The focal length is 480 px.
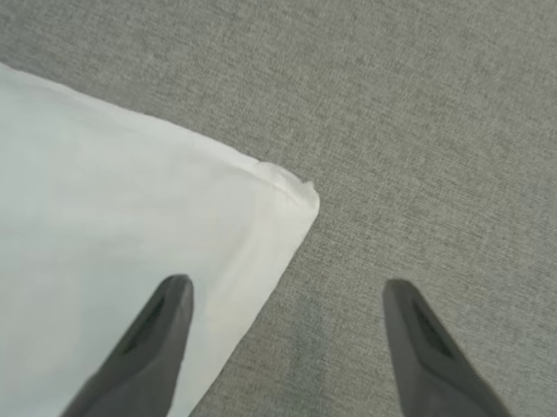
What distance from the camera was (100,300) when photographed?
0.148 m

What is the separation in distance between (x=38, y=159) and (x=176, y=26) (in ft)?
0.210

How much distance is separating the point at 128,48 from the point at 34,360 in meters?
0.106

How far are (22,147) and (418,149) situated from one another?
0.429 feet

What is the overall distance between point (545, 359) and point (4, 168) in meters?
0.192

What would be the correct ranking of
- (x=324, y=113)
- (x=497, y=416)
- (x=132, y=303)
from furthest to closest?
1. (x=324, y=113)
2. (x=132, y=303)
3. (x=497, y=416)

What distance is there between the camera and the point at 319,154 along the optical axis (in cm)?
16.7

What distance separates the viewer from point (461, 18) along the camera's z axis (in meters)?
0.187

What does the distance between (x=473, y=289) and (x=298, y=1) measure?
0.392ft

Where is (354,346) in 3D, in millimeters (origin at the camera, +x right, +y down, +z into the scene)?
(26, 47, 159)

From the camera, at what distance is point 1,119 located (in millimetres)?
147

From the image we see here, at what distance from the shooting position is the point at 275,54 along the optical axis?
17.1 centimetres

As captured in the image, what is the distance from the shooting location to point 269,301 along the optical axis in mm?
157

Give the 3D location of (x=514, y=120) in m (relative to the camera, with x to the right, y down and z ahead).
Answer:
(0.088, -0.033, 0.183)

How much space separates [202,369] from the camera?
0.150 m

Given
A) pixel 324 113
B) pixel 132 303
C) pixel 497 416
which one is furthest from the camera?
pixel 324 113

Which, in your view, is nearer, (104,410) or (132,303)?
(104,410)

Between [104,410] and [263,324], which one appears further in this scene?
[263,324]

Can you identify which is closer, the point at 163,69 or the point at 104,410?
the point at 104,410

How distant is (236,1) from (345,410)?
14.5 cm

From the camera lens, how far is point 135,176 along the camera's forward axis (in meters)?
0.152

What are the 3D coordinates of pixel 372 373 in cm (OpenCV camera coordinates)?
(3.1, 5.6, 15.8)

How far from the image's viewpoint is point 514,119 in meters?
0.183
